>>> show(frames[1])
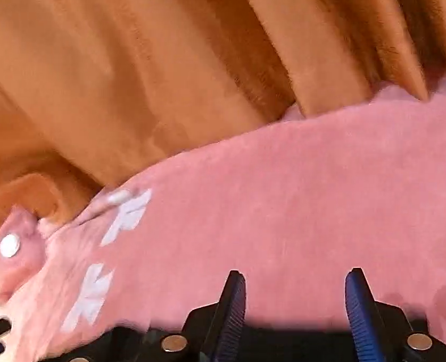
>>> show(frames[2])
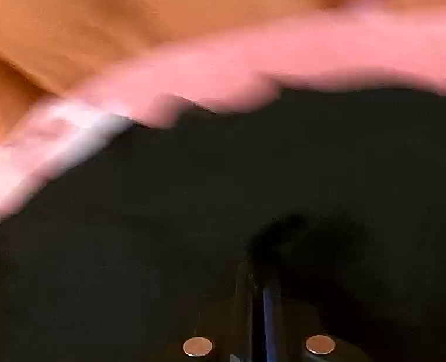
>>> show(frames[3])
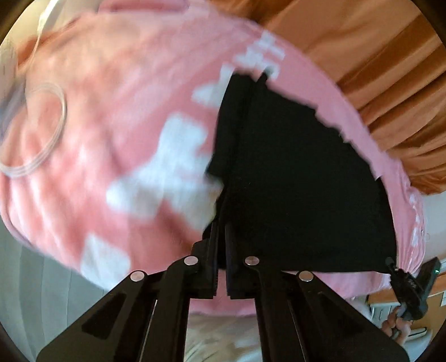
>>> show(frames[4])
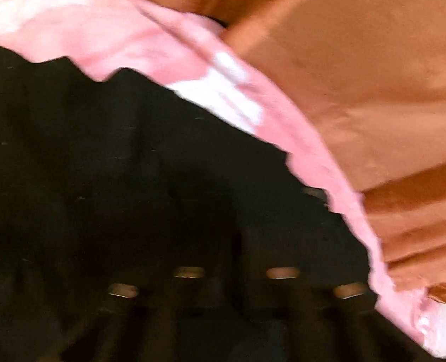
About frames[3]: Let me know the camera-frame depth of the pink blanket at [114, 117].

13.5 cm.

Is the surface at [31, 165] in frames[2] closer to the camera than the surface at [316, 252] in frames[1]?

No.

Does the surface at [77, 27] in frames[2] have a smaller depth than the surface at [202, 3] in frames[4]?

No.

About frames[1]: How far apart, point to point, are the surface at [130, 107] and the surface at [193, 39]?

12.8 cm.

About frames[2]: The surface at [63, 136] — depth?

33.6 cm.

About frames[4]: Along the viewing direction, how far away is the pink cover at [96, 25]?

12.7 cm.

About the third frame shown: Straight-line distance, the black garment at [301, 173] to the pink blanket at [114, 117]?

22.8 cm.

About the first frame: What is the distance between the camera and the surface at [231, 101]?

38.5 cm.

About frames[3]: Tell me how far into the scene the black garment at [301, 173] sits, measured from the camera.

21.4 cm.

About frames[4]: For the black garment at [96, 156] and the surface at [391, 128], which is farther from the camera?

The surface at [391, 128].

